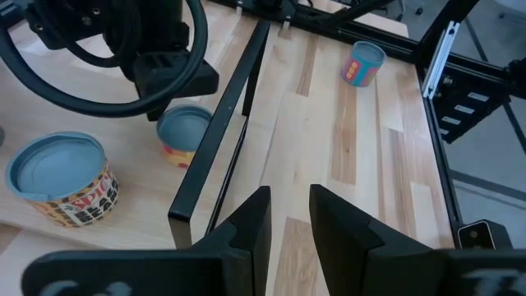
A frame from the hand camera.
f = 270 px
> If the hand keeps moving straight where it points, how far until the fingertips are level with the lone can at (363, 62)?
Approximately 40.2 cm.
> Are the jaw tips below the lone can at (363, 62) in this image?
Yes.
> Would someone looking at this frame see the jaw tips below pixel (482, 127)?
Yes.
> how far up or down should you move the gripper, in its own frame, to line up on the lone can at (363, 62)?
4.1 cm up.
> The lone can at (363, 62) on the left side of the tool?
No.
